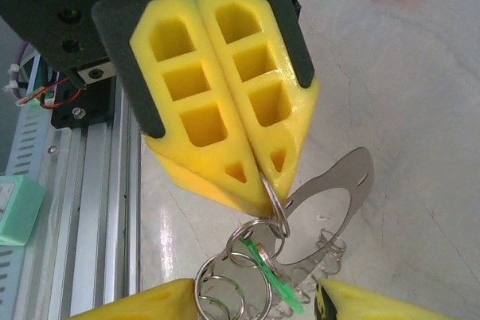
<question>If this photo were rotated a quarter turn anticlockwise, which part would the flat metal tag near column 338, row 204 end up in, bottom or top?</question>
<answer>top</answer>
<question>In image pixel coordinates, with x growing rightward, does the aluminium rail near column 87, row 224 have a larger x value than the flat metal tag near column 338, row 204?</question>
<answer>no</answer>
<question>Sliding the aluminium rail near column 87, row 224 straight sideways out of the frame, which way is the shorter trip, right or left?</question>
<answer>left</answer>
